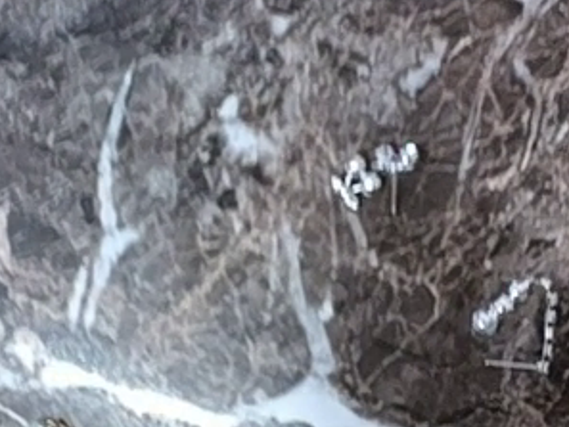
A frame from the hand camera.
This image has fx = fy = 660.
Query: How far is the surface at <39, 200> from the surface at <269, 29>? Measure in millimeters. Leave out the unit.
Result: 79
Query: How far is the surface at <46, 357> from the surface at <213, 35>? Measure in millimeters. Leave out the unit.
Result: 99
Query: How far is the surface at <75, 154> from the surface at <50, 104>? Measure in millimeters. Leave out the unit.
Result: 18
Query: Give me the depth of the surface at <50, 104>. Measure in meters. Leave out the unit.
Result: 0.177
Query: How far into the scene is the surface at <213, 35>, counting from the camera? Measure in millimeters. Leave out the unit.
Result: 165
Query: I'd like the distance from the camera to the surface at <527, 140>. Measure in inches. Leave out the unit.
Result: 5.6
